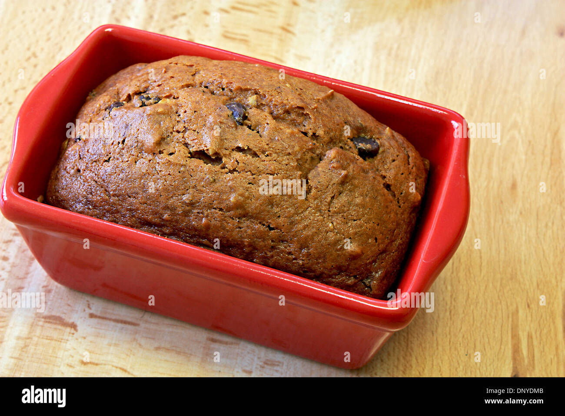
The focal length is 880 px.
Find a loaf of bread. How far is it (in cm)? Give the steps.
Location: (247, 169)
Endpoints: (69, 124), (416, 212)
Size in the image = √((416 − 69)² + (212 − 124)²) = 358 px
Physical size ≈ 13.0 cm
Depth = focal length × physical size ÷ size in the image = 880 × 13.0 ÷ 358 = 32.0 cm
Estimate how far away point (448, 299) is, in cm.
36.7
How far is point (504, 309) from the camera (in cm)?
36.5
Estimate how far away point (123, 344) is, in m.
0.35
